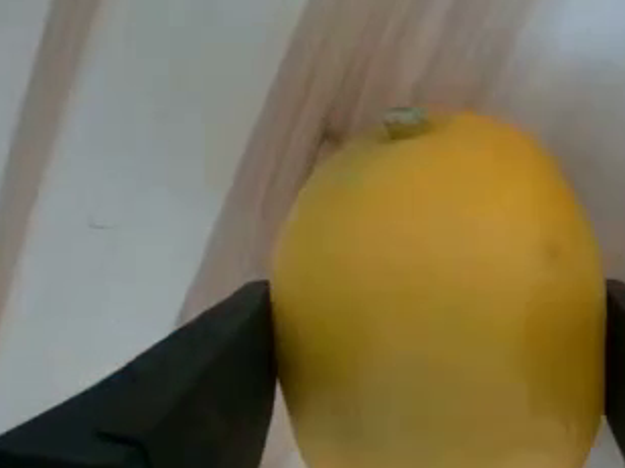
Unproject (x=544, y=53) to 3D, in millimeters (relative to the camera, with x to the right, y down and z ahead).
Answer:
(43, -34, 117)

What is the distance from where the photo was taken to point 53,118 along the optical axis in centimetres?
13.3

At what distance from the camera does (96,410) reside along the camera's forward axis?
6.7 centimetres

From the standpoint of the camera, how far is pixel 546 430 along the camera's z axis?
89 millimetres

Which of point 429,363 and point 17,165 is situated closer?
point 429,363

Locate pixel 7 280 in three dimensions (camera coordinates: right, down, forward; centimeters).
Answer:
(-6.5, 1.0, 14.8)

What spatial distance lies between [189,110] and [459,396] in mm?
76

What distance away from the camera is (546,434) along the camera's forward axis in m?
0.089

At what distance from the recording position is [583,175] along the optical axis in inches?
4.91

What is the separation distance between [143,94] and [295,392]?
0.066m

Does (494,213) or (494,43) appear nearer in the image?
(494,213)

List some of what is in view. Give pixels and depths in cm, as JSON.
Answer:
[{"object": "yellow lemon", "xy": [439, 325], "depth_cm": 8.5}]

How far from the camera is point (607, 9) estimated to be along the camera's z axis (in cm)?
11.3

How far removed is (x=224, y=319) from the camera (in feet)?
0.296

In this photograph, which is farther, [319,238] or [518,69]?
[518,69]

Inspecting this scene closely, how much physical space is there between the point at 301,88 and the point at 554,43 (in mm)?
48

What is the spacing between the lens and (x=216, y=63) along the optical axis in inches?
4.93

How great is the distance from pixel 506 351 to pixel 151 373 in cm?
4.4
